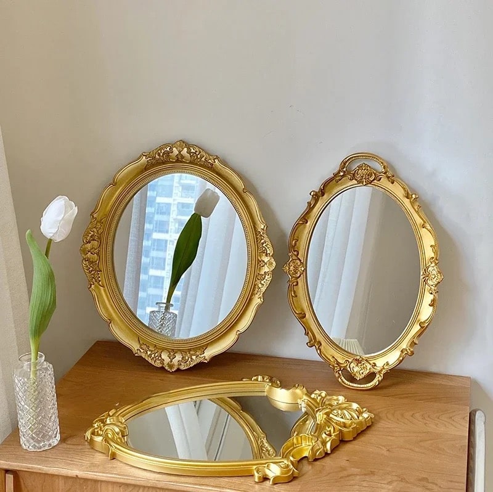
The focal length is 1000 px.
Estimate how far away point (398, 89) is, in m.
1.570
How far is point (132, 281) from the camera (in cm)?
166.8
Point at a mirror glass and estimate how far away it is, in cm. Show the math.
Location: (207, 430)
Endpoints: (129, 436), (300, 416)
Size in pixels = sqrt((300 - 129)^2 + (436 - 416)^2) = 172 px
Real size ≈ 25.3 cm
Distance from the camera = focal length * real size / size in pixels = 1000 * 25.3 / 172 = 147.1 cm
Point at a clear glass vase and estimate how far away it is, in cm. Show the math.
Location: (36, 404)
Endpoints: (29, 353), (40, 449)
Size in pixels = sqrt((40 - 29)^2 + (449 - 353)^2) = 97 px
Real size ≈ 13.9 cm
Distance from the camera = focal length * real size / size in pixels = 1000 * 13.9 / 97 = 143.3 cm
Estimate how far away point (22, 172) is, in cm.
171.9
